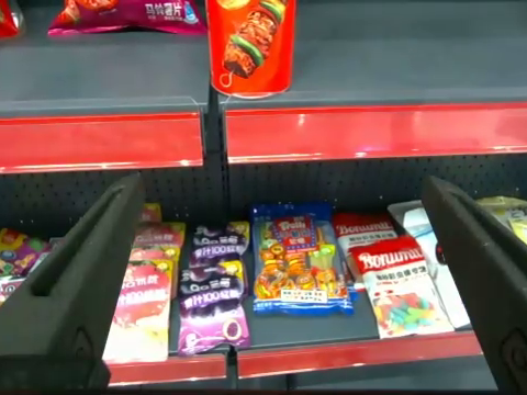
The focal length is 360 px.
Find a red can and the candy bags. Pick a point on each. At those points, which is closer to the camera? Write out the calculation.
Red can: at (251, 45), depth: about 24.7 cm
Candy bags: at (298, 263), depth: about 62.3 cm
Depths: 24.7 < 62.3
Answer: red can
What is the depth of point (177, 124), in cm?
26.0
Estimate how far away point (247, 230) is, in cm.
68.7
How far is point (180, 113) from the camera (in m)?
0.259
